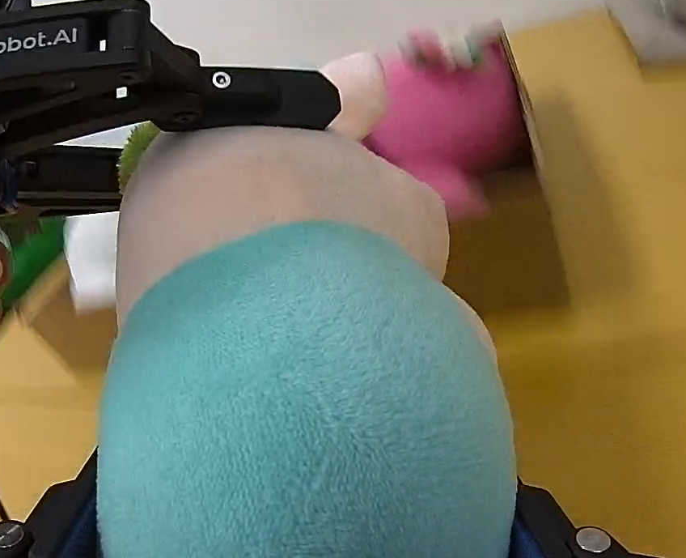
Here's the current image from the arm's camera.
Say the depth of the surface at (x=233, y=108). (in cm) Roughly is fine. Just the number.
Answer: 13
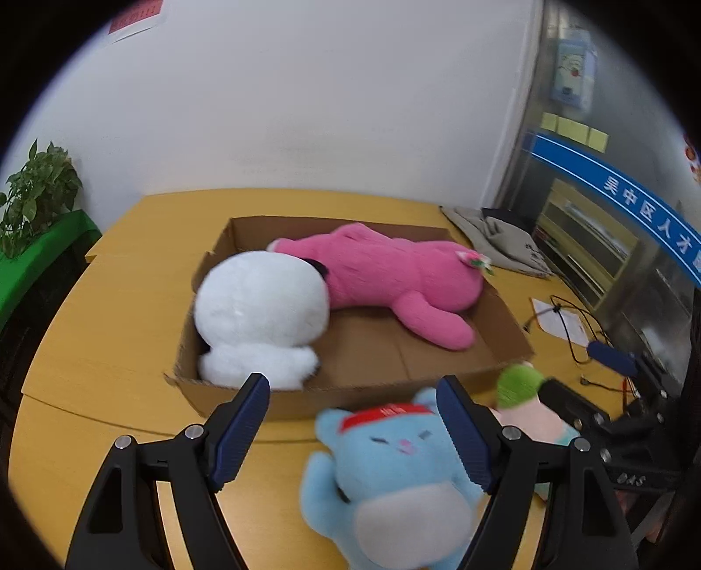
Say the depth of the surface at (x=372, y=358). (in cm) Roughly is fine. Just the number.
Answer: 37
